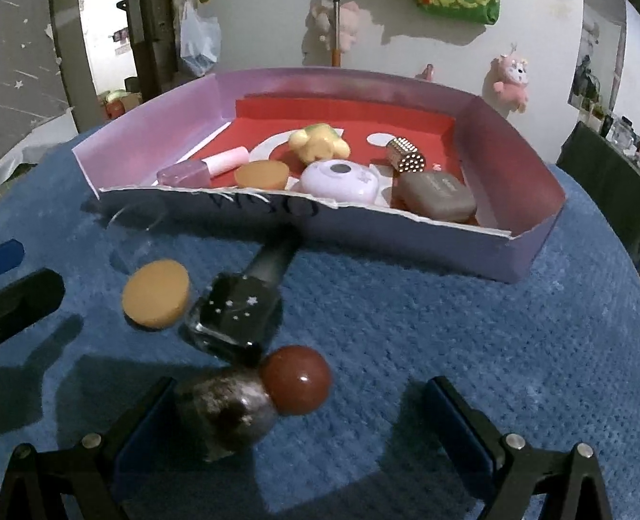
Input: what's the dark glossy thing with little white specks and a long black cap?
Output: a nail polish bottle
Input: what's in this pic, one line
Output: A gripper's view of a blue cloth-covered surface with a purple cardboard tray of small trinkets and a dark nail polish bottle in front of it.
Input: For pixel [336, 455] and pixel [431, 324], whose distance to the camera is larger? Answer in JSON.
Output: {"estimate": "pixel [431, 324]"}
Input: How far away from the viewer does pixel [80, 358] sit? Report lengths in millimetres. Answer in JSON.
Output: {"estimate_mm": 109}
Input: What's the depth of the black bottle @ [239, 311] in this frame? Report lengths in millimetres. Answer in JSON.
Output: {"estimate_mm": 112}
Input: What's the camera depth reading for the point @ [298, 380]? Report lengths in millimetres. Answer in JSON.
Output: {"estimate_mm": 91}
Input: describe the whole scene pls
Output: A shallow purple tray with a red and white inside sits on a textured blue cloth, holding small items such as a pink-capped bottle, a yellow star-like piece and a grey stone-like piece. In front of it are a tan disc, a dark speckled bottle and a couple of round beads, with black gripper fingers along the bottom. Behind, pink plush toys hang by a pale wall.
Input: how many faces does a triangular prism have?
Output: It has five faces, two triangles and three quadrilaterals.
